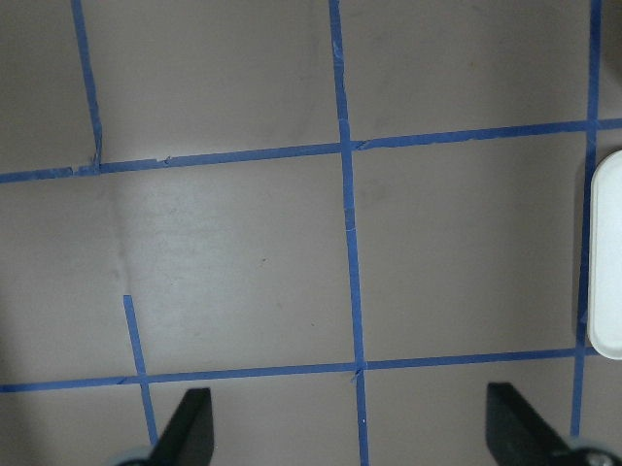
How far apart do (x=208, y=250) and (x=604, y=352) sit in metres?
0.434

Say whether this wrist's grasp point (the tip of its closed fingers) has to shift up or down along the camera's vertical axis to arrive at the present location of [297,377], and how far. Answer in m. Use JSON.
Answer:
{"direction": "down", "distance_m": 0.104}

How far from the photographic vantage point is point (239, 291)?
0.486 meters

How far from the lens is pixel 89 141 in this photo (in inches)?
17.88

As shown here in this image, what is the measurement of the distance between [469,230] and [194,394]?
382 millimetres

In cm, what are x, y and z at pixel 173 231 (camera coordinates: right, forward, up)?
(-14.6, 47.3, 0.2)

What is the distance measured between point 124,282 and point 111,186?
0.338 ft

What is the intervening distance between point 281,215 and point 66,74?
0.822ft

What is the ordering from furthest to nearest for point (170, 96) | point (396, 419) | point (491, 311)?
1. point (396, 419)
2. point (491, 311)
3. point (170, 96)

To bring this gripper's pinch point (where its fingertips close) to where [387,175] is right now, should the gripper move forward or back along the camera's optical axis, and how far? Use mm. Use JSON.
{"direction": "forward", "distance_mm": 292}

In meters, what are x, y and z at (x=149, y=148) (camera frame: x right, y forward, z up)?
(-0.165, 0.454, 0.086)

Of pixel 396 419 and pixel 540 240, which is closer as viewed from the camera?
pixel 540 240

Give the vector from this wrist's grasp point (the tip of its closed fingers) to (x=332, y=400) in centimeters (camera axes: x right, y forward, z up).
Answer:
(1.1, 35.2, -13.2)

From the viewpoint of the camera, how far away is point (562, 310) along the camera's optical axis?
1.570 feet

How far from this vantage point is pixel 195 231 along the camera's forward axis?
472 millimetres

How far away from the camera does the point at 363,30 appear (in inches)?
16.65

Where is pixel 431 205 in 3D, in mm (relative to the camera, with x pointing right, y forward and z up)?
(120, 458, 28)

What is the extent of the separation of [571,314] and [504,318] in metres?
0.070

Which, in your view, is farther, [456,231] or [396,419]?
[396,419]

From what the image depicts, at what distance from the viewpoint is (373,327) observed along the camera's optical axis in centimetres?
49.0

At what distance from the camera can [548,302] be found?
1.566ft

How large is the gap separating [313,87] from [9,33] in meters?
0.299

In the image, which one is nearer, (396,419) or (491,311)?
(491,311)

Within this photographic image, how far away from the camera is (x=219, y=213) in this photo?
0.467 m

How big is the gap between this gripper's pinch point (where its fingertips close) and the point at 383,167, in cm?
32.1

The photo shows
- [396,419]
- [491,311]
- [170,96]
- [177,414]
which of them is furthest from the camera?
[396,419]

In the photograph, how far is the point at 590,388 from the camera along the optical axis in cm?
49.8
